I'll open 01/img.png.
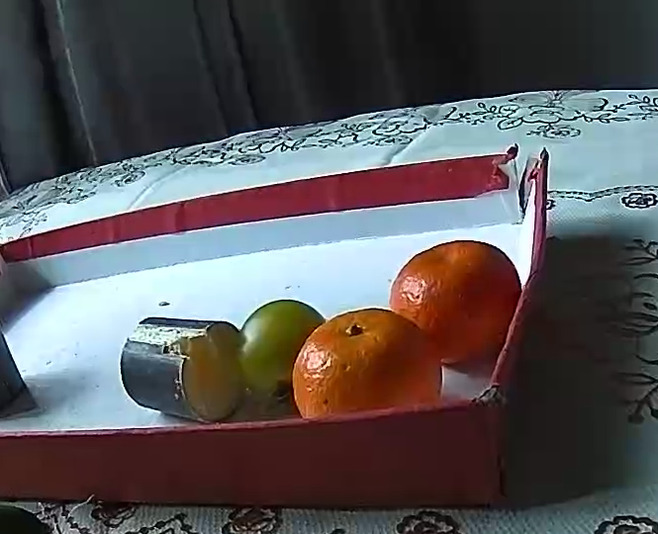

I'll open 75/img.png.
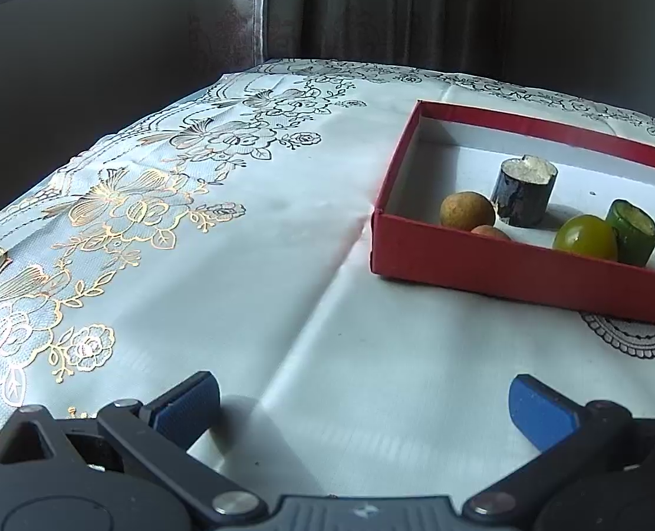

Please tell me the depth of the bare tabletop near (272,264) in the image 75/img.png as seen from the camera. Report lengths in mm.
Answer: 219
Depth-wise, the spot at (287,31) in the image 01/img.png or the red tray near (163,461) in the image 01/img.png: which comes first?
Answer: red tray near (163,461) in the image 01/img.png
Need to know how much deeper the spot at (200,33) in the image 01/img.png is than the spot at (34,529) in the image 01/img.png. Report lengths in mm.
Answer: 741
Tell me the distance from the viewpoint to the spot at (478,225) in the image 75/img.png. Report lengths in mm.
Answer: 211
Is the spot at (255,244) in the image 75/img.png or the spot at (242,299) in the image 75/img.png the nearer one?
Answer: spot at (242,299) in the image 75/img.png
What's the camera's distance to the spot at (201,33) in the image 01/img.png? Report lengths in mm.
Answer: 945
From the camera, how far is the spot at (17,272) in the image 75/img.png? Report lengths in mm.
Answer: 213
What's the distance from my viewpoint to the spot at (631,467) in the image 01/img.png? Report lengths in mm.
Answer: 184
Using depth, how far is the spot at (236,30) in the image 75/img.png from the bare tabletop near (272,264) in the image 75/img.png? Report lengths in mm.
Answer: 585
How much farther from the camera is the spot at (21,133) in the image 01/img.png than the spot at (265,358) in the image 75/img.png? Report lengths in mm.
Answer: 638
